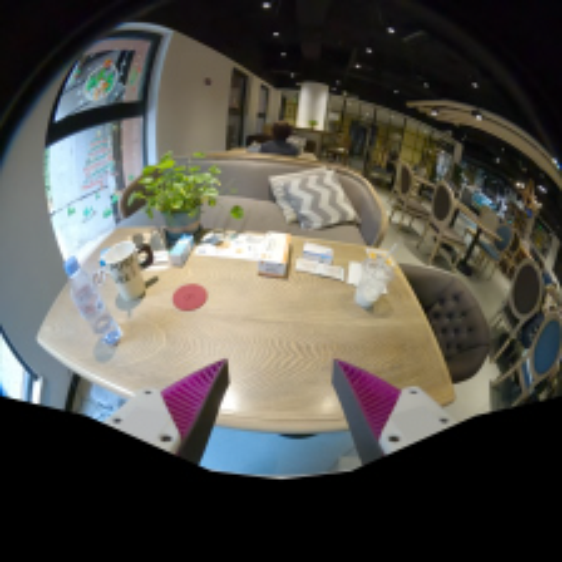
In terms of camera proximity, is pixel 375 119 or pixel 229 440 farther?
pixel 375 119

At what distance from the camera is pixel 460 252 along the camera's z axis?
224.3cm

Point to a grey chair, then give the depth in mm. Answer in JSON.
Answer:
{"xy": [457, 319], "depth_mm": 707}

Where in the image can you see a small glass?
[372, 287]

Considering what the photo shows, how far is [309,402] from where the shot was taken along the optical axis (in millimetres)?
344

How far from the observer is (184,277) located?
554 mm

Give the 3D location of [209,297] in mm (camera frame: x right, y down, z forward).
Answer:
(-177, 43, 512)

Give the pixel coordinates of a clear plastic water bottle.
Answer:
[94, 312]

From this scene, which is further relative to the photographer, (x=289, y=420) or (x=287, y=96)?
(x=287, y=96)

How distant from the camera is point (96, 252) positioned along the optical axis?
598 millimetres

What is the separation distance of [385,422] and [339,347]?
391 millimetres

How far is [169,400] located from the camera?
0.086 metres

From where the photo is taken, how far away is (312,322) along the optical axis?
19.29 inches

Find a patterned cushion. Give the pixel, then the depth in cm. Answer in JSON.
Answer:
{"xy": [312, 194], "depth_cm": 130.5}

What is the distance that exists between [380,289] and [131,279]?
0.602m

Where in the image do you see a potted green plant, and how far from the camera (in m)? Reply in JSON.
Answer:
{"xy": [176, 189], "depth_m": 0.554}

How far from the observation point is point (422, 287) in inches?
33.96

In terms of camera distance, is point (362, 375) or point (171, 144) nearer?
point (362, 375)

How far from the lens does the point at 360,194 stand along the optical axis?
1.357 meters

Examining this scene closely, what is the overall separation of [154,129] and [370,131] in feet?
18.075

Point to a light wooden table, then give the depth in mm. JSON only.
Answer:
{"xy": [264, 327], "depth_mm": 466}

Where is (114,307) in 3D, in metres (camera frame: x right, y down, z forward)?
(-0.433, 0.071, 0.436)

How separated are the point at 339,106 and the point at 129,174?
18.094 ft
